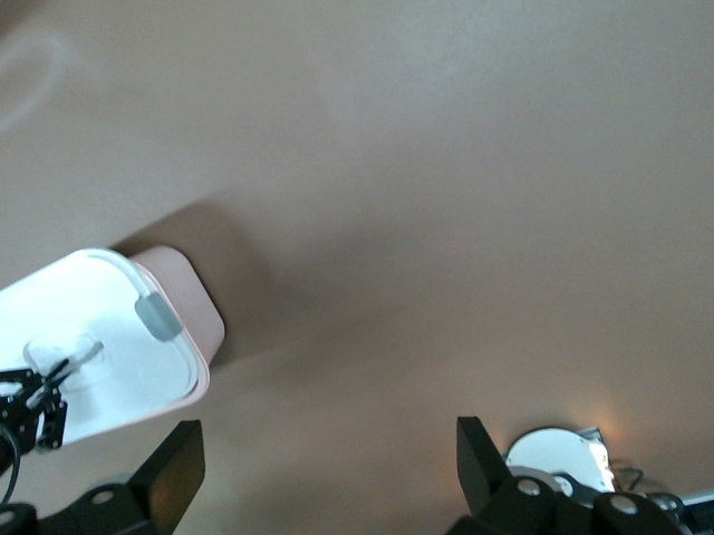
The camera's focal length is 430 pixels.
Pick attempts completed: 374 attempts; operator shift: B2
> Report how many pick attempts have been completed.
374 attempts have been completed.
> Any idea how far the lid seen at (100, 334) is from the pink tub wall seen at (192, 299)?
0.128 metres.
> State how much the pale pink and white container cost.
The photo can't tell me what the container cost.
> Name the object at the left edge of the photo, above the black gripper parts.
A lidded plastic container
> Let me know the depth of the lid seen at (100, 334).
0.594 metres.
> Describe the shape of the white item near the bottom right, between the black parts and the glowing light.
It has a rounded, dome-like outline.
